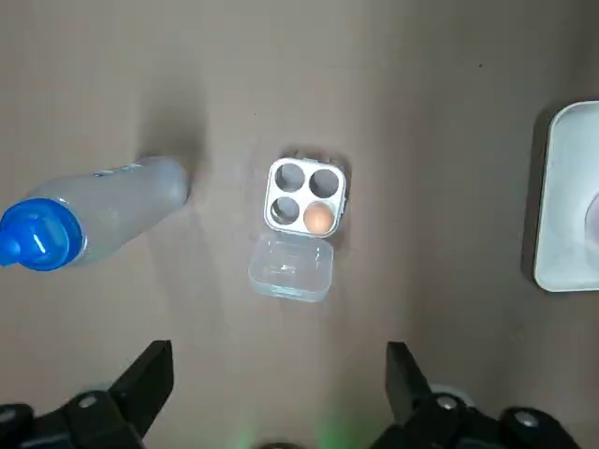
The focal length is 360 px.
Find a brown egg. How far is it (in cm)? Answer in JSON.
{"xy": [319, 219], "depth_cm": 47.9}
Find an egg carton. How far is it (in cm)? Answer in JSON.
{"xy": [300, 182], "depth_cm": 50.7}
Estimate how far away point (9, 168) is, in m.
0.543
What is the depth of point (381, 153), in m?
0.504
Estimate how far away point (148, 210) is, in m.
0.419
